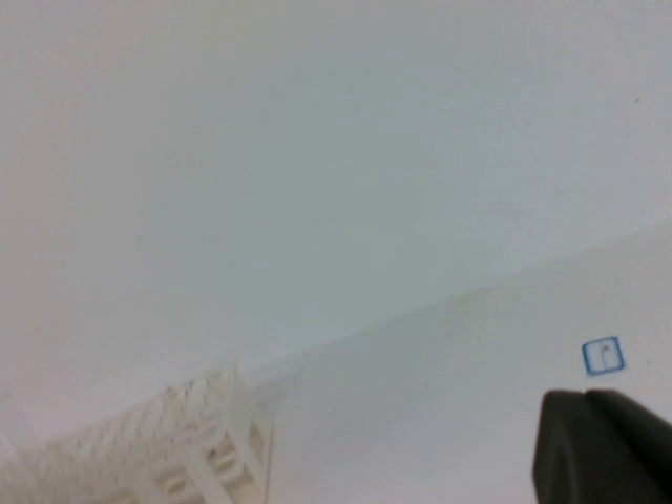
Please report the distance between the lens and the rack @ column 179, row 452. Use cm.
Approx. 40.6 cm
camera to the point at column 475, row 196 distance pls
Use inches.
Approx. 19.1 in
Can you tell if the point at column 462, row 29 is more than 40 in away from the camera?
No
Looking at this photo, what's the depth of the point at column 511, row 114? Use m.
Approx. 0.461 m
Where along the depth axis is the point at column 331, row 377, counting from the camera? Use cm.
Approx. 49.7 cm
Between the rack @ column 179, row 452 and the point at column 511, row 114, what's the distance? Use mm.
Approx. 326 mm
